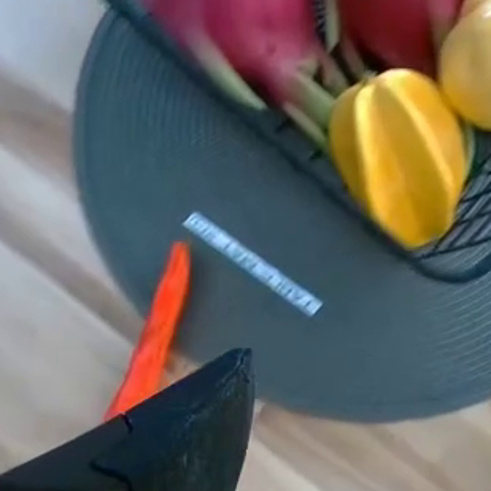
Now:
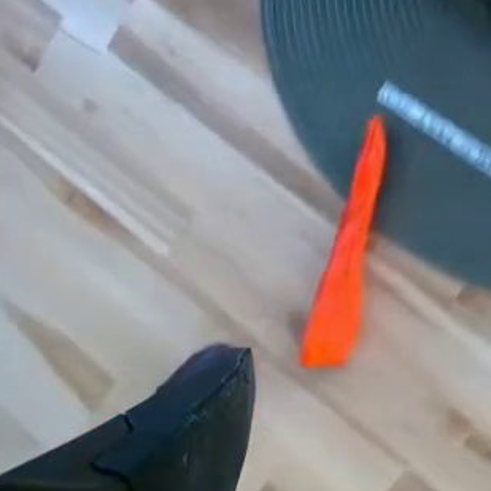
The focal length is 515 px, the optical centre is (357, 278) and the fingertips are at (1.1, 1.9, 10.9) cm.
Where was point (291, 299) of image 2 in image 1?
[75, 420]
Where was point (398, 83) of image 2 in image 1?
[205, 214]
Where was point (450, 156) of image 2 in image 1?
[251, 281]
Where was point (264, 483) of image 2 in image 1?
out of view
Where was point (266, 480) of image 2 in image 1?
out of view
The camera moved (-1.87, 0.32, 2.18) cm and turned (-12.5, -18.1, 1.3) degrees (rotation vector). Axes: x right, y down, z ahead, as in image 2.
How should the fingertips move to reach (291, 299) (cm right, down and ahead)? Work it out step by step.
In image 1: (75, 420)
Lens distortion: small, but the parallax is too slight for a reliable depth
Depth ≈ 32.7 cm
Right of the camera = (x − centre x) × depth / focal length = (291 − 357) × 32.7 / 515 = -4.2 cm
Down from the camera = (y − centre y) × depth / focal length = (299 − 278) × 32.7 / 515 = 1.3 cm
From the fingertips = (right, down, depth) − fingertips = (-4.2, 1.3, 32.7) − (1.1, 1.9, 10.9) = (-5.3, -0.6, 21.8) cm
Is that point where the fingertips would close? no
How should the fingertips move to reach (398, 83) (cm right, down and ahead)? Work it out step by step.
In image 1: (205, 214)
Lens distortion: small
Corrected for the turn = (205, 214) rotated by (12.5, 18.1, -1.3) degrees = (366, 101)
Shift in x = 366 − 398 = -32 px
Pixels from centre = 366 − 357 = 9 px
Depth = (focal length × move right − pixels from centre × move ahead) / shift = (515 × (-1.87) − 9 × 2.18) / (-32) = (-963.05 − 19.62) / (-32) = -982.67 / (-32) = 30.7 cm
Right of the camera = (x − centre x) × depth / focal length = (398 − 357) × 30.7 / 515 = 2.4 cm
Down from the camera = (y − centre y) × depth / focal length = (83 − 278) × 30.7 / 515 = -11.6 cm
From the fingertips = (right, down, depth) − fingertips = (2.4, -11.6, 30.7) − (1.1, 1.9, 10.9) = (1.3, -13.5, 19.8) cm
Is that point where the fingertips would close? no
